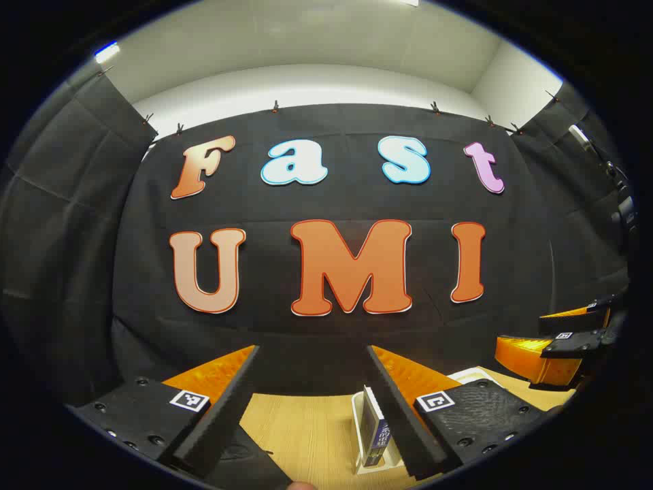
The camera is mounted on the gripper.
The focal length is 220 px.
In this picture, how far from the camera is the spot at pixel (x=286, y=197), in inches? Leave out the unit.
26.1
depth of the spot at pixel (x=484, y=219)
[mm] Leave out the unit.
672
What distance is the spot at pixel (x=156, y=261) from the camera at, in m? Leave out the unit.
0.623
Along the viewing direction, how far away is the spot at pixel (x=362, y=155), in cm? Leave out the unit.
68.8
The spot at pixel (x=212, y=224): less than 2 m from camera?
Yes.
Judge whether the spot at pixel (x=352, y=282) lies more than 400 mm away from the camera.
Yes.
